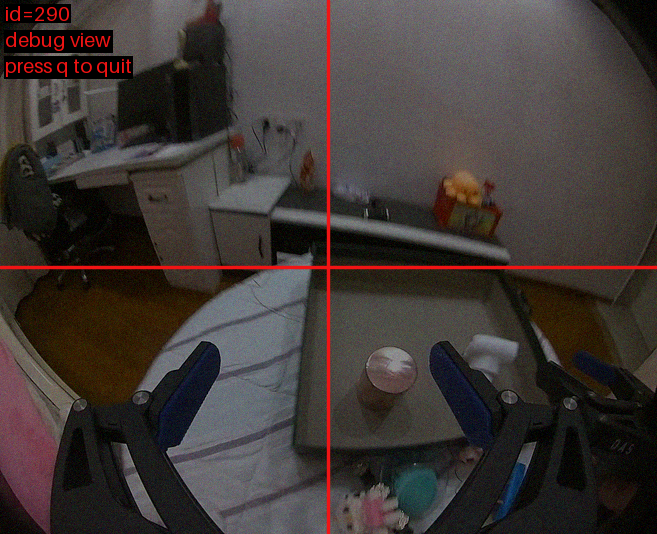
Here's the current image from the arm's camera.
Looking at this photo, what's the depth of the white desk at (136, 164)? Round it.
It's 0.75 m away.
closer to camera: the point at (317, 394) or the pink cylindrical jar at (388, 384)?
It looks like the pink cylindrical jar at (388, 384) is nearer.
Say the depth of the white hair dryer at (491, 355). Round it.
Roughly 0.21 m.
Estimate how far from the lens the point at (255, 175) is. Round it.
1.31 m, roughly.
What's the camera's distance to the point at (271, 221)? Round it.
Estimated at 1.06 m.
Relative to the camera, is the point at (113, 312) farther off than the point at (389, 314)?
Yes.
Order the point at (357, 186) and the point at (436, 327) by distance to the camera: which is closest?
The point at (436, 327) is closer.
